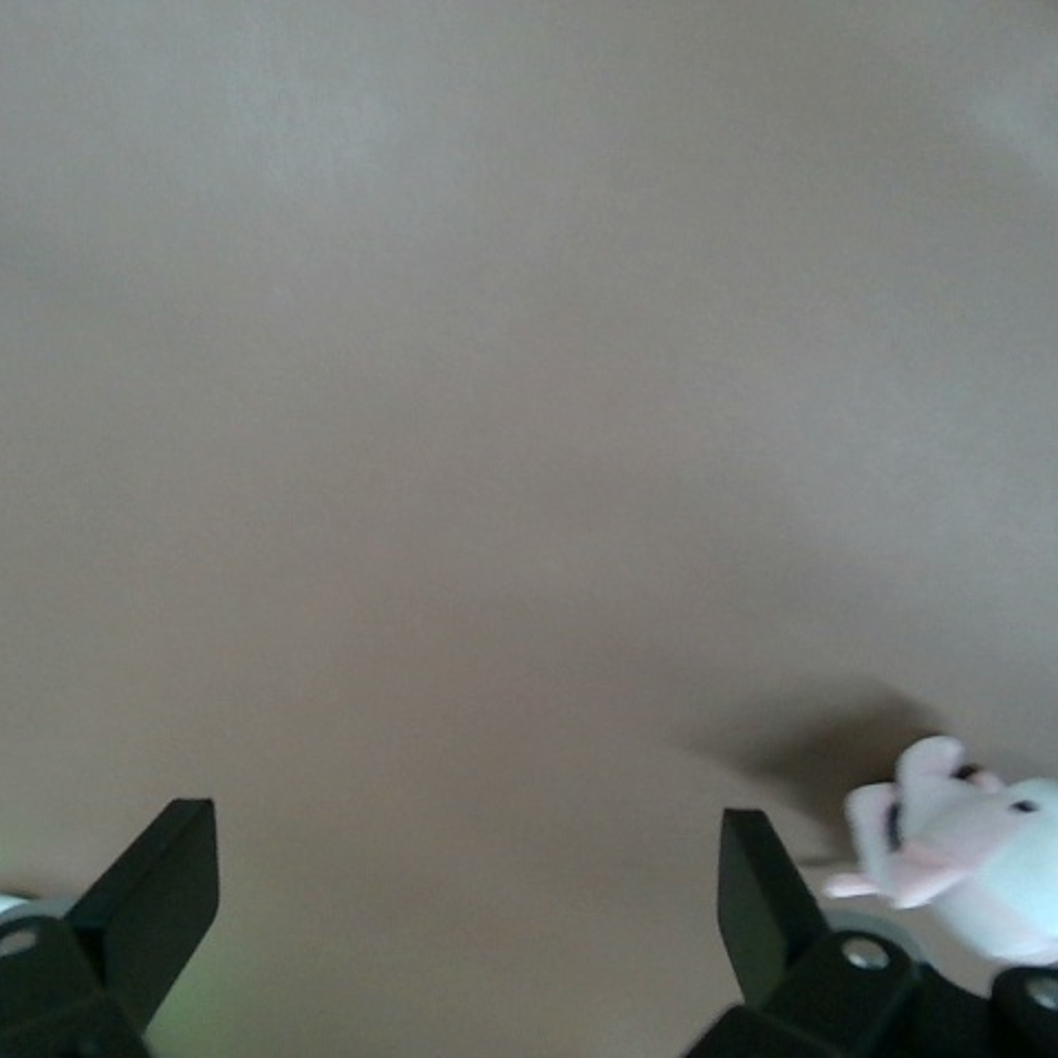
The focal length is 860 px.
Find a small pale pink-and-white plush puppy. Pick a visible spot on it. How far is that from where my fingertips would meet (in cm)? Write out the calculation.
Where the fingertips would meet: pixel (468, 861), depth ≈ 16.4 cm
Small pale pink-and-white plush puppy: pixel (1012, 865), depth ≈ 57.4 cm
Ahead = object depth - fingertip depth = 57.4 - 16.4 = 41.0 cm
Right of the fingertips ≈ 34.3 cm
Down from the fingertips ≈ 16.0 cm
Distance = √(ahead² + right² + down²) = √(41.0² + 34.3² + 16.0²) = 55.8 cm
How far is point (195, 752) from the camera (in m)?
0.63
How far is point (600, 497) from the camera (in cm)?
57.7
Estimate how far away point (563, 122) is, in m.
0.52
